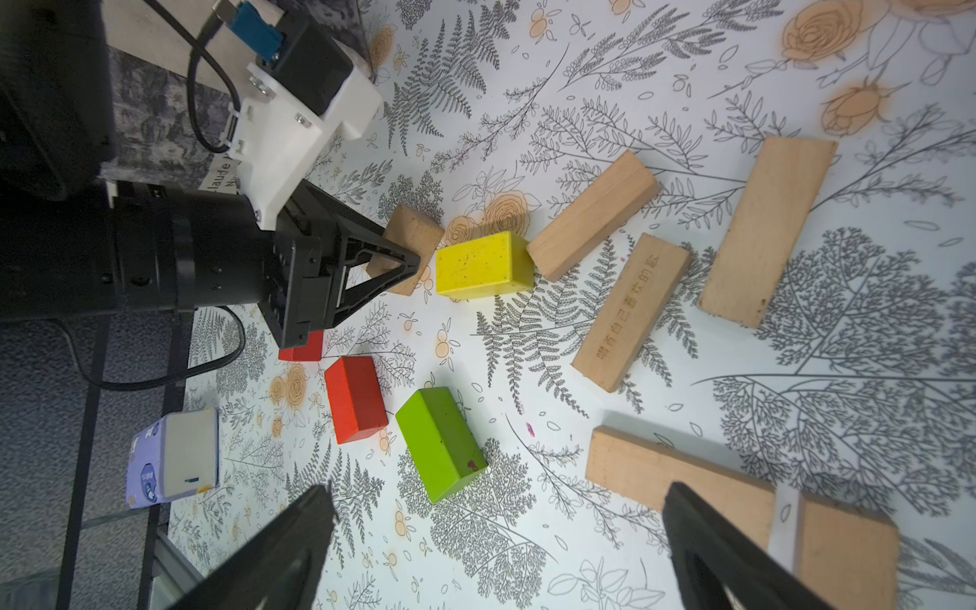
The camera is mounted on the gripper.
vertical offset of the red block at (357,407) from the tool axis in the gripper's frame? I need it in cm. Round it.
The TCP, moving up or down in gripper coordinates to center on the red block at (357,407), needs to go 10 cm down.
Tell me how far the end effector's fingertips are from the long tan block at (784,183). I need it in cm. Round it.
17 cm.
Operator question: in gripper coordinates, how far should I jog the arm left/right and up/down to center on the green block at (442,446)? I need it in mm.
To line the gripper up with the green block at (442,446) in its own frame, it should move 33 mm left and 80 mm down.
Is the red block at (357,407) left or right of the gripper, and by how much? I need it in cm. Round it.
11 cm left to line up with the red block at (357,407).
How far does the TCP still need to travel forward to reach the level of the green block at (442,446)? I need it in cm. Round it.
I'd say 9 cm.
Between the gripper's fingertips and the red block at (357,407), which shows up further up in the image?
In the image, the red block at (357,407) appears further up.
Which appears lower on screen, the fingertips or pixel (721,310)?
The fingertips are lower in the picture.
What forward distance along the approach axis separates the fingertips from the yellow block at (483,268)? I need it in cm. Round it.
I'd say 14 cm.
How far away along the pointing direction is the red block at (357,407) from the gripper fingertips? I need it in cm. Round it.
Around 15 cm to go.
